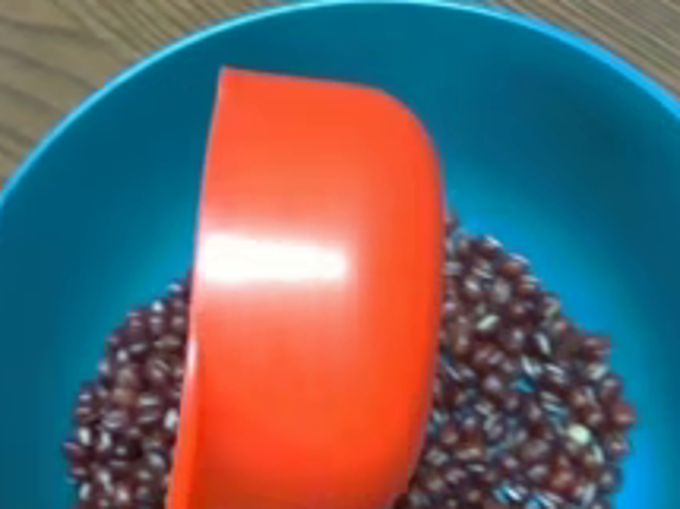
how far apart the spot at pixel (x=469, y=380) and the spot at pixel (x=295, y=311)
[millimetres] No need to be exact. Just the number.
139
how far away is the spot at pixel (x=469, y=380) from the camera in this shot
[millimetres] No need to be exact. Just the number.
252
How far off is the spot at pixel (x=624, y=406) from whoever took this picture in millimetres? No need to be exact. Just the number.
247
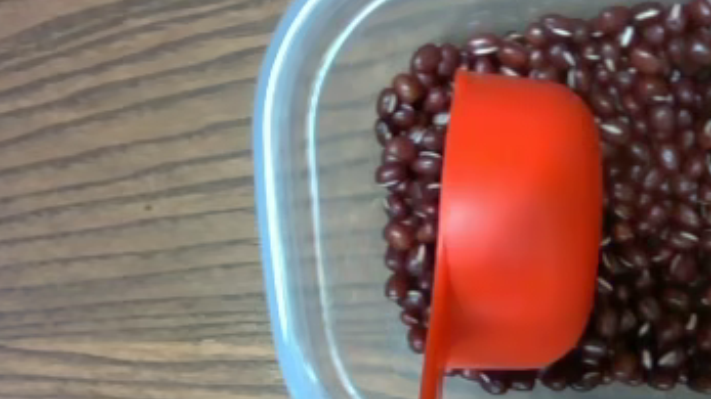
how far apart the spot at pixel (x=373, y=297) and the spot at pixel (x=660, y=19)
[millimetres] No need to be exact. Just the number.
112
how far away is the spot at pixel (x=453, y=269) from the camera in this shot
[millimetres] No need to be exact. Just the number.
117
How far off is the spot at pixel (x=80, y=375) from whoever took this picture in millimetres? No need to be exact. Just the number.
245
